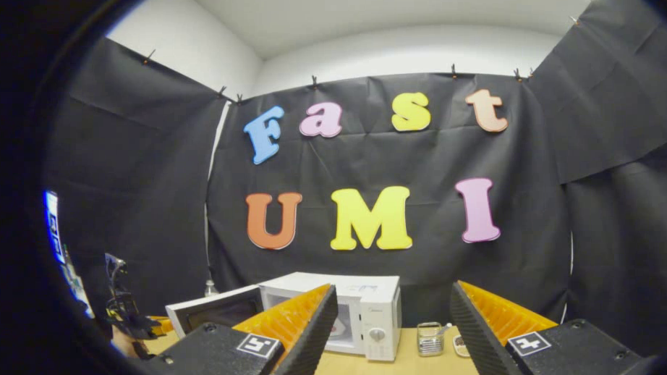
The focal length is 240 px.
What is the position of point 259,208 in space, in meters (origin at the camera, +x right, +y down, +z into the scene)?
(-0.375, 0.116, 1.120)

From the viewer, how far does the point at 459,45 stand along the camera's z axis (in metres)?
1.429

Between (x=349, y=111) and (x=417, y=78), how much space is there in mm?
430

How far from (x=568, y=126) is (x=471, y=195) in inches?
23.73

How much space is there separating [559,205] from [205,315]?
4.364 ft

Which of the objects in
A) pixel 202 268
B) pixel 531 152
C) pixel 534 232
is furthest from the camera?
pixel 202 268

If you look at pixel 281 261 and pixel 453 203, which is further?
pixel 281 261

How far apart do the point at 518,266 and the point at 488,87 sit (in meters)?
1.042

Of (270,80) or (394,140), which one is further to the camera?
(270,80)

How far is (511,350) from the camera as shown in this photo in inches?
1.91

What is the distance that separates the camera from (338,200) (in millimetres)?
1025

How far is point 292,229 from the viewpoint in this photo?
104.4cm

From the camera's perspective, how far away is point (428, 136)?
3.202 ft

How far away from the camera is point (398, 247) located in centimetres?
87.8

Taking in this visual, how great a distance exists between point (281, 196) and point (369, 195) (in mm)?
424

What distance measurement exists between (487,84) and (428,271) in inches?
44.74

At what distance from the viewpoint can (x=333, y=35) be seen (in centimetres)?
197.4

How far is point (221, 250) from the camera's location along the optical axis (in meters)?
1.128

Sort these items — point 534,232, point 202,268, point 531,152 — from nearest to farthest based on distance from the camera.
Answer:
point 534,232 → point 531,152 → point 202,268

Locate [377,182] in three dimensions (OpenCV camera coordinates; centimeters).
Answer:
(19.0, -2.4, 100.0)

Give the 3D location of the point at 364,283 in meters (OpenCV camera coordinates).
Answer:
(0.087, 0.347, 0.681)

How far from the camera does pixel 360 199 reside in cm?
99.9

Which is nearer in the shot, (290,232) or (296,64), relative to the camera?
(290,232)
